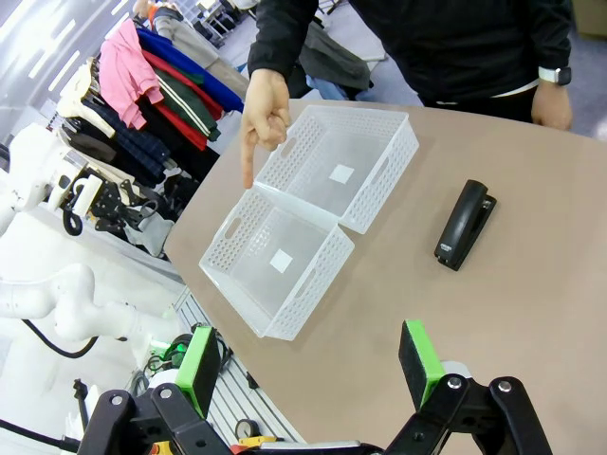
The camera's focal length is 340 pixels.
Tell me the distance from the viewpoint to pixel 52,23. I need it in meters. -> 3.0m
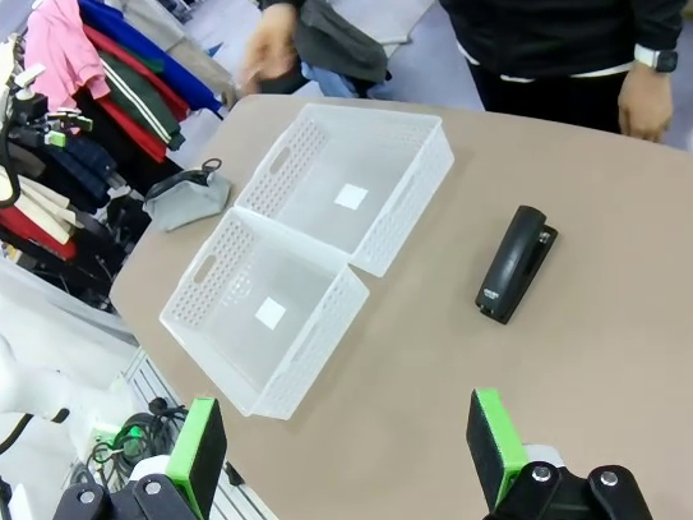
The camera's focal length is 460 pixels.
Tell me the distance from the viewpoint to pixel 648,191. I need it in meters. -> 0.4m
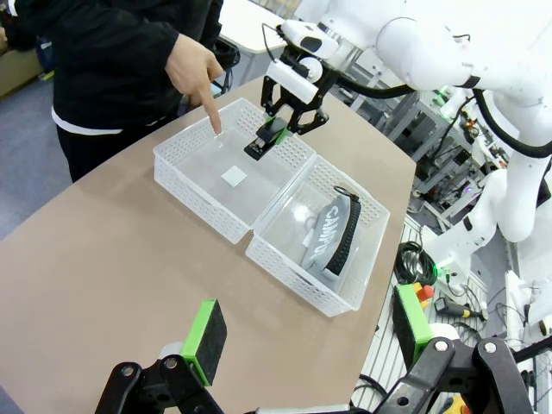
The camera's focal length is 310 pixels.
Tell me the distance from the viewpoint to pixel 170,247. I need it in meters. -> 0.5m
